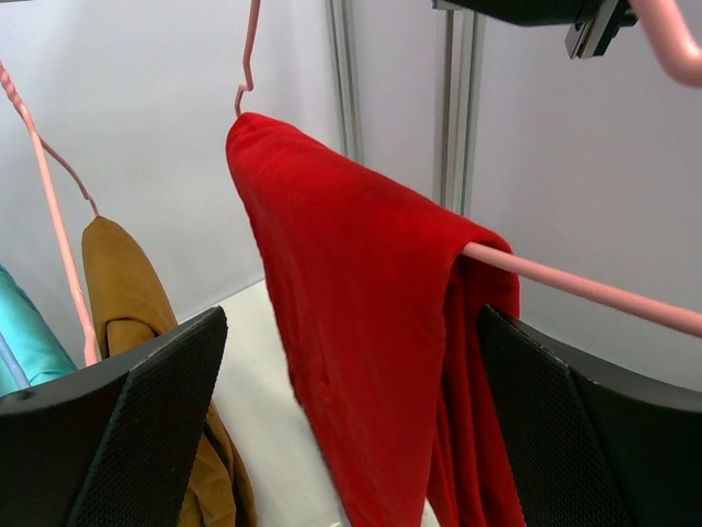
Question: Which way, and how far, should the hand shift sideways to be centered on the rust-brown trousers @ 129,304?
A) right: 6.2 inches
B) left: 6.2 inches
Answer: B

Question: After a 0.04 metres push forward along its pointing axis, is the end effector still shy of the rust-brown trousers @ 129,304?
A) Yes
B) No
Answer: A

